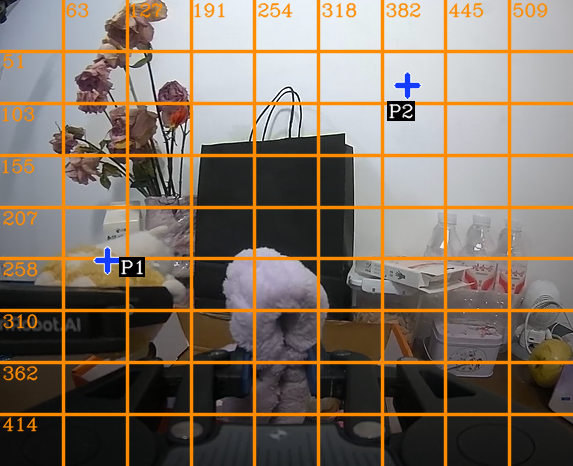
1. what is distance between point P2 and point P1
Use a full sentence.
The estimated distance from point P1 to point P2 is 53.3 centimetres.
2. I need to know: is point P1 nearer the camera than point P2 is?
Yes
